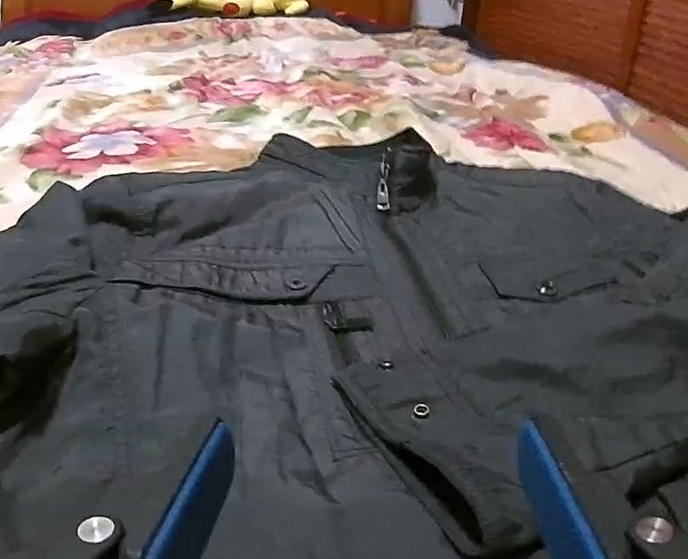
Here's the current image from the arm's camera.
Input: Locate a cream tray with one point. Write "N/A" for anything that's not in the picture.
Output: N/A
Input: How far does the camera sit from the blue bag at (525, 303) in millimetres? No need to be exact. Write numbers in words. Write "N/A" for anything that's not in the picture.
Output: N/A
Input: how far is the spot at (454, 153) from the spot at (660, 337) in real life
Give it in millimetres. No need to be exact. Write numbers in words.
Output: four hundred four millimetres
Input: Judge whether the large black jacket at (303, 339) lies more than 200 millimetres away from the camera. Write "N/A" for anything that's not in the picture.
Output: yes
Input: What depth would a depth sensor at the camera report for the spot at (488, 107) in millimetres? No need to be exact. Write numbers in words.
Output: seven hundred ninety-six millimetres
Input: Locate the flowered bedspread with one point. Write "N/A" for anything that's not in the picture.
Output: (134, 110)
